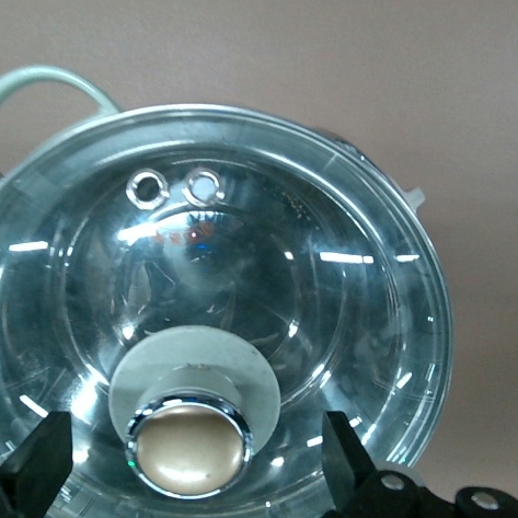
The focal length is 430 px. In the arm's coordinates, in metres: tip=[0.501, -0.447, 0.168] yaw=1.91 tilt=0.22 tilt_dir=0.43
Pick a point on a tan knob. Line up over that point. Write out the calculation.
Tan knob: pixel (191, 449)
Where the gripper would land: (197, 420)
Error right in the image ~ -0.001 m
Error up in the image ~ 0.003 m
Image right, in the arm's axes = (cos(yaw), sin(yaw)) = (cos(1.91), sin(1.91)) = (-0.333, 0.943)
Image up, in the arm's axes = (-sin(yaw), cos(yaw)) = (-0.943, -0.333)
Move = error right * image right + error up * image up = -0.001 * (-0.333, 0.943) + 0.003 * (-0.943, -0.333) = (-0.002, -0.002) m
Goal = tip + move = (0.501, -0.447) + (-0.002, -0.002) = (0.499, -0.449) m
Length of the move = sqrt((-0.002)**2 + (-0.002)**2) = 0.003 m
Lined up to begin with (within 0.02 m)? 0.003 < 0.02, so yes
